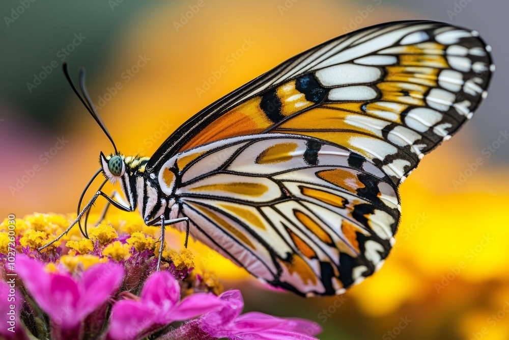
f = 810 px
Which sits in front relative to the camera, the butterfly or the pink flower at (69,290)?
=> The pink flower.
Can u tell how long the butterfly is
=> 0.062 metres.
